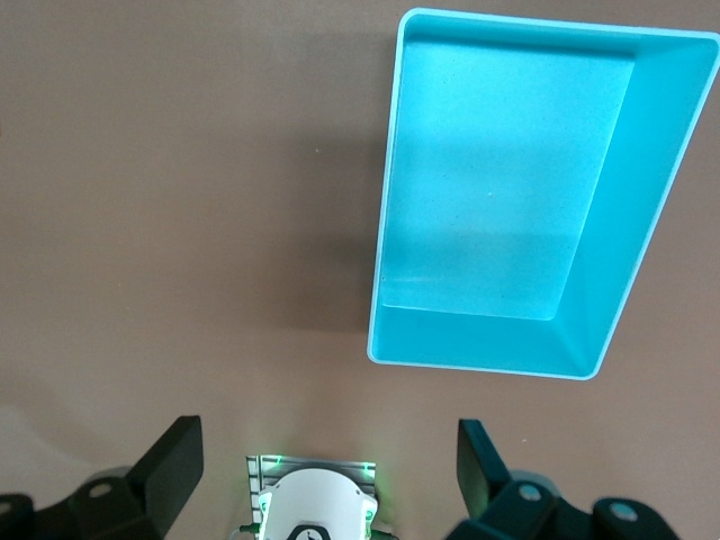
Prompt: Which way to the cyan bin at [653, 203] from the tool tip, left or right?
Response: Right.

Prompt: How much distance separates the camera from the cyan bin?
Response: 37.2 cm.

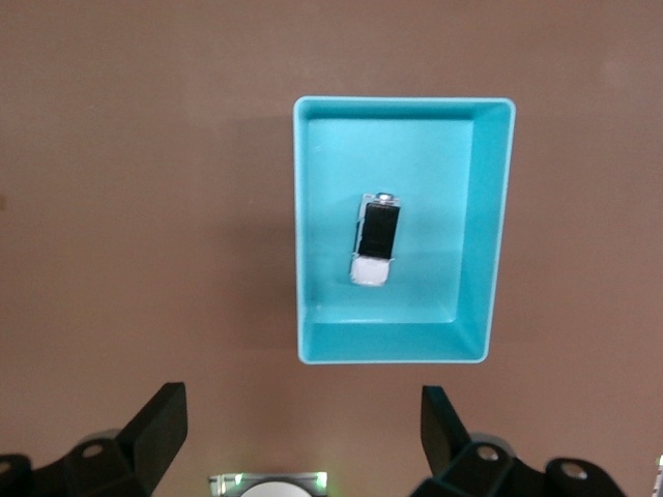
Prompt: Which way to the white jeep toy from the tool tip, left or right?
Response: Right.

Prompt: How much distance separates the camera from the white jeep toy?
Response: 51.9 cm.

